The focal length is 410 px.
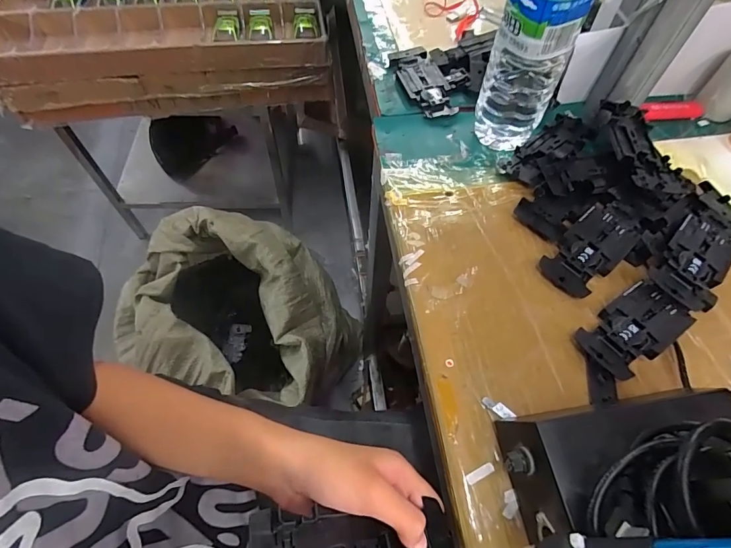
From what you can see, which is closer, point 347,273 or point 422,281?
point 422,281

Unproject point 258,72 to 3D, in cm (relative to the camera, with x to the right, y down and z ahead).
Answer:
(-21.4, -40.5, 81.5)

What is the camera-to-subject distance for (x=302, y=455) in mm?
258

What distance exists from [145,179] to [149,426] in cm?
116.5

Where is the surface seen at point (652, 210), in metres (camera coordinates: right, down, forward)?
(0.259, -0.057, 0.367)

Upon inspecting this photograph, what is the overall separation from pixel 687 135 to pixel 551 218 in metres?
0.230

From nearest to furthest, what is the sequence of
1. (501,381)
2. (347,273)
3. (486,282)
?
(501,381), (486,282), (347,273)

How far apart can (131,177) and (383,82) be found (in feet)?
3.485

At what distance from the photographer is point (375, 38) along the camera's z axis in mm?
524

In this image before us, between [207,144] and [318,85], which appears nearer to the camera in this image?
[318,85]

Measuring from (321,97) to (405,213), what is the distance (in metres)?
0.645

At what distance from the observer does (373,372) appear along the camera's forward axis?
0.922m

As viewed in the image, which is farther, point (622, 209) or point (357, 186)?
point (357, 186)

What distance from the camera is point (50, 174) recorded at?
1.443 meters

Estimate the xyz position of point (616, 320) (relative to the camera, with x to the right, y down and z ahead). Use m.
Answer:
(0.192, 0.036, 0.312)

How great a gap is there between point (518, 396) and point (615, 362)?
0.074 m

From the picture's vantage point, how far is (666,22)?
0.359 meters

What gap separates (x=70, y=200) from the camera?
135.3 centimetres

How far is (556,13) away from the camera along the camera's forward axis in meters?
0.306

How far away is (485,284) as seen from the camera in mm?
341

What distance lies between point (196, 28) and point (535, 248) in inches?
32.79

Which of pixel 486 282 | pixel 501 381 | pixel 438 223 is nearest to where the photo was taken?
pixel 501 381

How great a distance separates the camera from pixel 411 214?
15.00 inches
